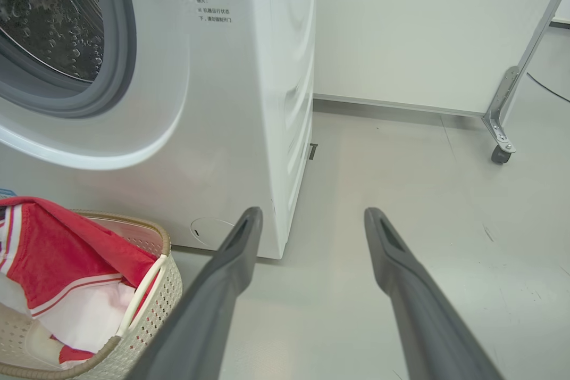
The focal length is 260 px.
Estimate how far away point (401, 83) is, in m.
0.829
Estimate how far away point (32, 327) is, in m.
0.411
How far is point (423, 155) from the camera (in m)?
0.802
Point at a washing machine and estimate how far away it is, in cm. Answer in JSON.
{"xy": [138, 97], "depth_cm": 30.3}
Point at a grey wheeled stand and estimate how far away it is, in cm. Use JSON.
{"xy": [504, 149], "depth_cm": 74.0}
